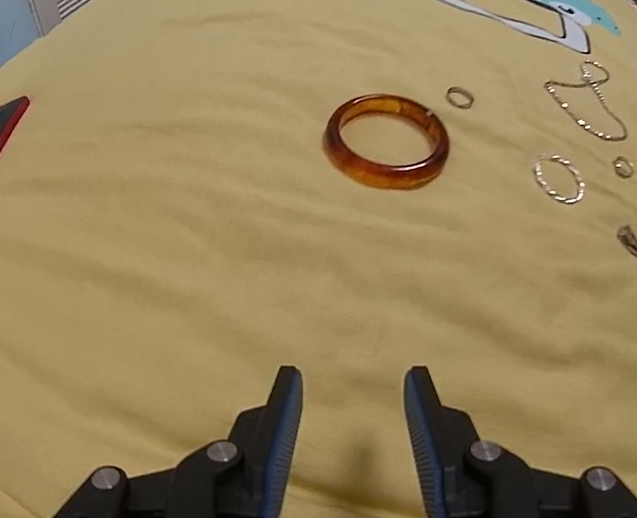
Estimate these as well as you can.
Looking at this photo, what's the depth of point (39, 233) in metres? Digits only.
0.205

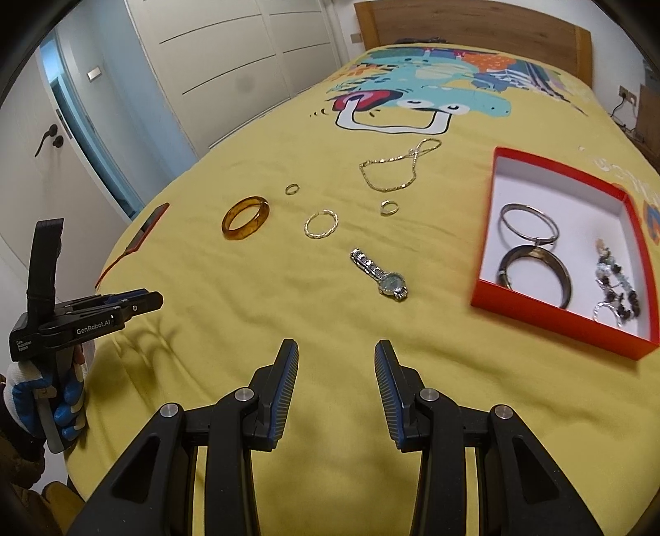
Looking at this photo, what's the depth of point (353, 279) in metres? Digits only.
0.231

